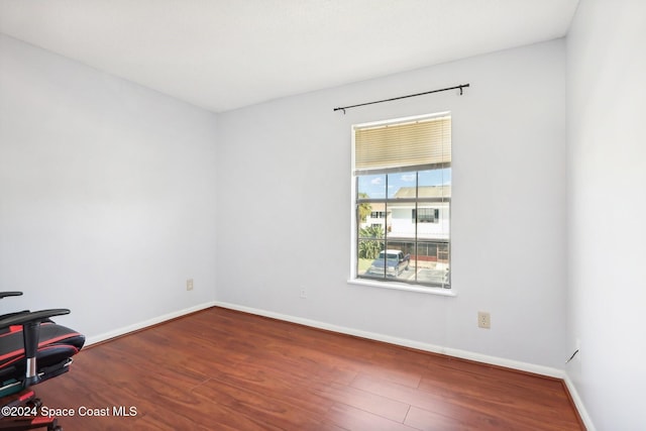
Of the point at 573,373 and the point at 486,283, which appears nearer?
the point at 573,373

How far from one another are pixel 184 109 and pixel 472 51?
10.5ft

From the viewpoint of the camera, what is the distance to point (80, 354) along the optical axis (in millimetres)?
2588

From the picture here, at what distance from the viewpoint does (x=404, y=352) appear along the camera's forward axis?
2.70 m

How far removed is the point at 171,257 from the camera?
3.55 meters

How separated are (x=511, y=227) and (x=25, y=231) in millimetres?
3962

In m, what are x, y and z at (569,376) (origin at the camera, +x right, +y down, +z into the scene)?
(1.76, 1.15, 2.12)

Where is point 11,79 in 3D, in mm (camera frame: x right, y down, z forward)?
(-2472, -1082, 2361)

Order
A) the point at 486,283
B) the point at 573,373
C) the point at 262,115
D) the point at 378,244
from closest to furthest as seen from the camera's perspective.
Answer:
the point at 573,373 < the point at 486,283 < the point at 378,244 < the point at 262,115

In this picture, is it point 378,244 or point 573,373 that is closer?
point 573,373

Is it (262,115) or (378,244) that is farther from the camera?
(262,115)

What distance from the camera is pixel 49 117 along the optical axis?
2566mm

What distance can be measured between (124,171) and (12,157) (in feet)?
2.76

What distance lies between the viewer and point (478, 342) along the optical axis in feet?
8.29

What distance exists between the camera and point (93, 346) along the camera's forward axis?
2.76 meters

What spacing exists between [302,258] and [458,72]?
241 cm

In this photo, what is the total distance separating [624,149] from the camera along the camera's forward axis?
134cm

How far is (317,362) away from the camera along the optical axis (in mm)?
2520

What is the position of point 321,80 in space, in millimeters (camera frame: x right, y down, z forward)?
(-16, -1392, 3061)

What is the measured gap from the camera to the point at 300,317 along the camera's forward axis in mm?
3428

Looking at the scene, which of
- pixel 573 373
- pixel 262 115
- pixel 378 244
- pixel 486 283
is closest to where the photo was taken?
pixel 573 373

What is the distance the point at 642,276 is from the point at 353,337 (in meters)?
2.33

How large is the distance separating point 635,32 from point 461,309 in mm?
2083
